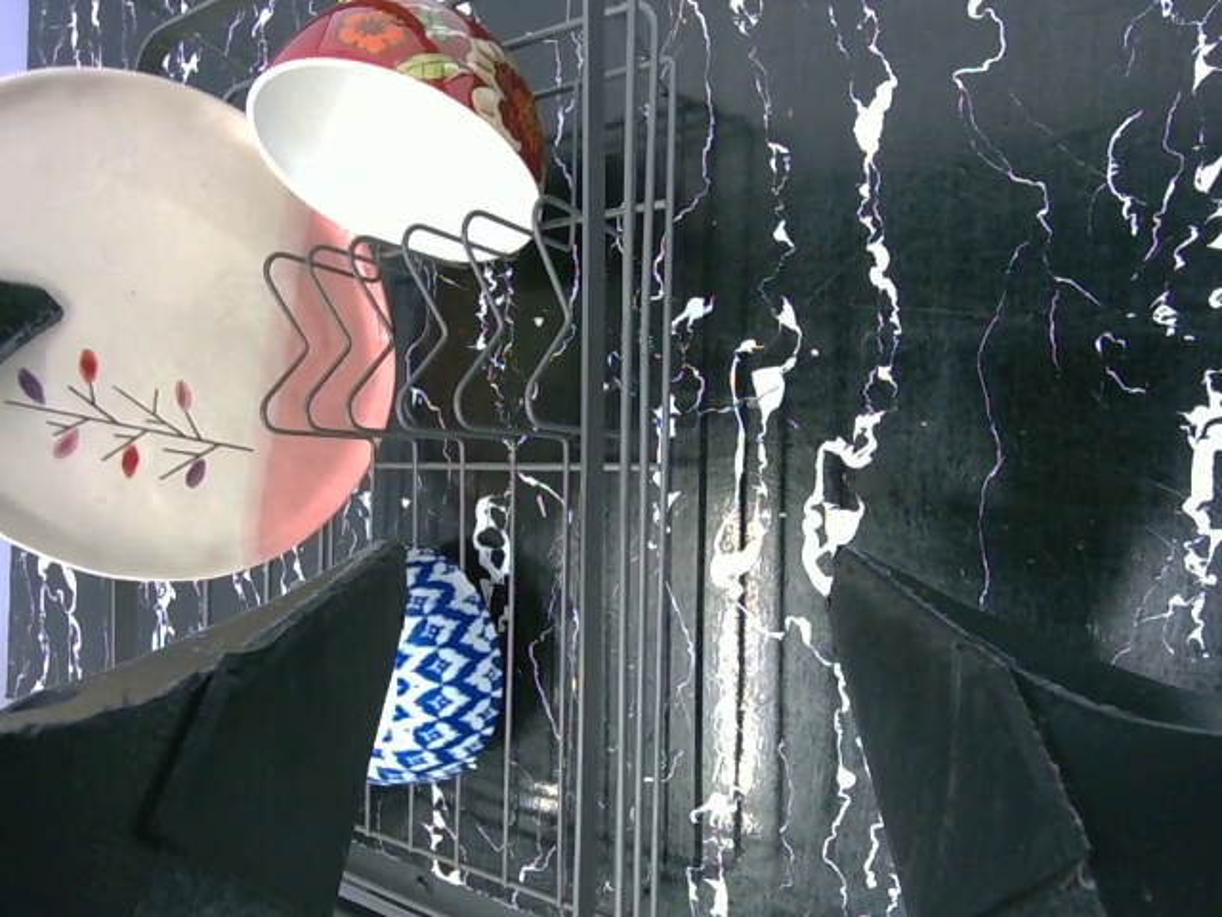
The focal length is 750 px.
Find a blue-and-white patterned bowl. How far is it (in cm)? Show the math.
Pixel: (443, 698)
Endpoints: (426, 781), (464, 575)
Size in pixels = sqrt((464 - 426)**2 + (781 - 575)**2) = 209 px
Actual size ~ 9.3 cm
Depth = focal length * actual size / size in pixels = 750 * 9.3 / 209 = 33.4 cm
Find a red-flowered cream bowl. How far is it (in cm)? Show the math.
Pixel: (392, 115)
Endpoints: (249, 121), (539, 121)
Size in pixels = 539 - 249 = 290 px
Actual size ~ 11.0 cm
Depth = focal length * actual size / size in pixels = 750 * 11.0 / 290 = 28.4 cm
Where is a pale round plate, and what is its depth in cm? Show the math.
Pixel: (146, 211)
Endpoints: (194, 90), (194, 577)
Size in pixels = 577 - 90 = 487 px
Actual size ~ 20.8 cm
Depth = focal length * actual size / size in pixels = 750 * 20.8 / 487 = 32.0 cm
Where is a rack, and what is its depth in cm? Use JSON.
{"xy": [524, 469], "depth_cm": 36.7}
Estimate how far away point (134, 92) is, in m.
0.297
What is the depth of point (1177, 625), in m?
0.236
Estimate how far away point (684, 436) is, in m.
0.324
